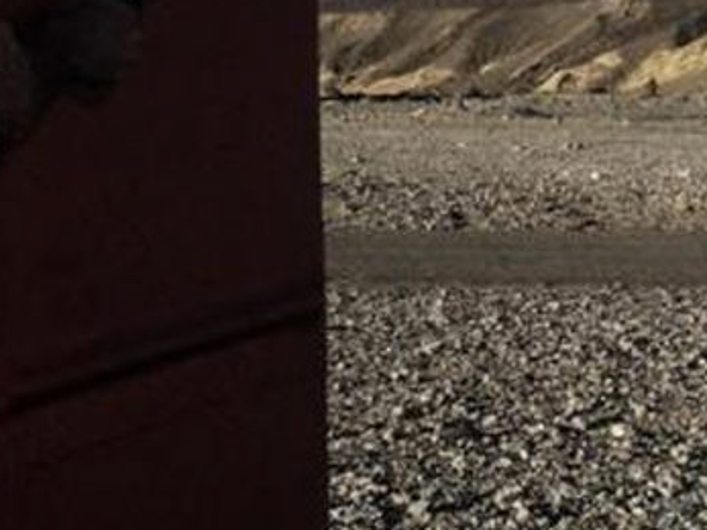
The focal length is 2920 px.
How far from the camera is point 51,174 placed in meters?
3.41

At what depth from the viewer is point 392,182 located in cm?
2535

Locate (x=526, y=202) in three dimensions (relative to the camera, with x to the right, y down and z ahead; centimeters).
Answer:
(133, -47, 2232)

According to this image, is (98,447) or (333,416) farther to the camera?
(333,416)

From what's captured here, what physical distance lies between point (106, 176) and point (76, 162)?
2.9 inches

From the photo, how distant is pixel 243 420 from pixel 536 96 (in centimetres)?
4808

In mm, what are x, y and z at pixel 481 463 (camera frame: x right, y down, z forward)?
(417, 643, 9475)

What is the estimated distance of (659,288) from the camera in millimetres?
15161

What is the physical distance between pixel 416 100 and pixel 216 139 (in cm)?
4755

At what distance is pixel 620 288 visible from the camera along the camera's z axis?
15.2 m

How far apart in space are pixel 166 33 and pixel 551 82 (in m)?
76.1

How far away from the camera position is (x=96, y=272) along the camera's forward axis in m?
3.52

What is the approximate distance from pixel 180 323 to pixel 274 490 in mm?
367

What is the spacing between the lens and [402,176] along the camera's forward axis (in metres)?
26.9

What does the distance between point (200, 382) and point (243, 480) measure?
0.64 ft

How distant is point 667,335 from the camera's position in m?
12.9

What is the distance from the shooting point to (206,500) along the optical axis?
382 cm

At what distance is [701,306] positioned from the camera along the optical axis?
46.5 feet

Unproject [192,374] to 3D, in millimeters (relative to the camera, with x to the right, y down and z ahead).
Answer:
(-204, 138, 3756)
